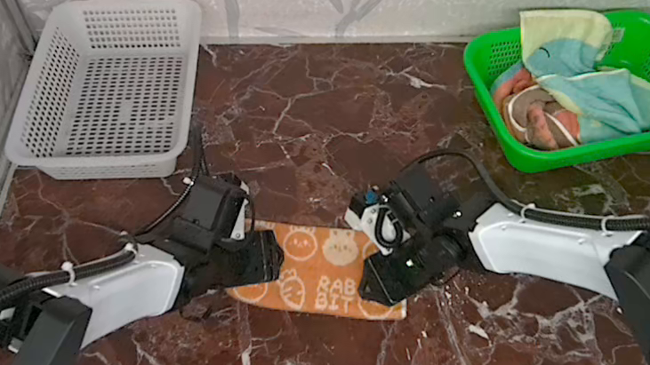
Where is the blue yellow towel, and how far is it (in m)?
(564, 50), 1.138 m
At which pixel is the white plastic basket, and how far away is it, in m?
(108, 92), 1.156 m
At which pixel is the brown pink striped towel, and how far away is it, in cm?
(541, 115), 103.9 cm
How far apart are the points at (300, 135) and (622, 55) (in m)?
0.602
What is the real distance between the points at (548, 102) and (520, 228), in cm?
52.1
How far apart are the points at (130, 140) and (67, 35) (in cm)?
23.7
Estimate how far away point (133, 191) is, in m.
1.043
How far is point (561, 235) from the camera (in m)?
0.582
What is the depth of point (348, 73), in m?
1.201
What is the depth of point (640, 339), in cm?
51.6
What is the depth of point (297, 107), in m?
1.149
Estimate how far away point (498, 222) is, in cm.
65.6
